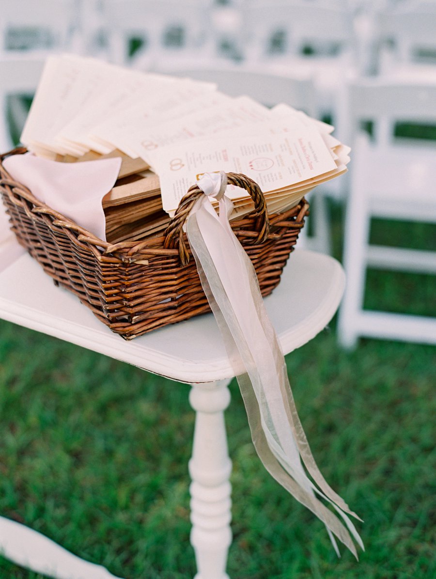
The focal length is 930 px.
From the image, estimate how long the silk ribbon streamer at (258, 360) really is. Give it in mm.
About 490 mm

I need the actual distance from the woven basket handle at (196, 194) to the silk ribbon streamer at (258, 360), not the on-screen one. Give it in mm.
About 220 mm

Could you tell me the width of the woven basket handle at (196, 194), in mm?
About 126 mm

